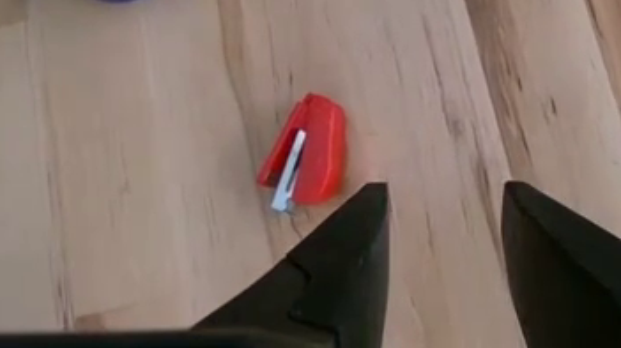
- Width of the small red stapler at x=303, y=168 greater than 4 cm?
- Nope.
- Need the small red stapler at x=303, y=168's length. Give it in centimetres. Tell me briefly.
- About 4.3 cm, I think.
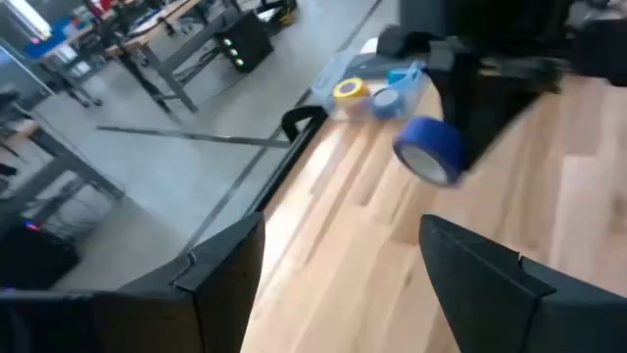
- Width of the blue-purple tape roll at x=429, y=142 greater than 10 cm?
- Nope.
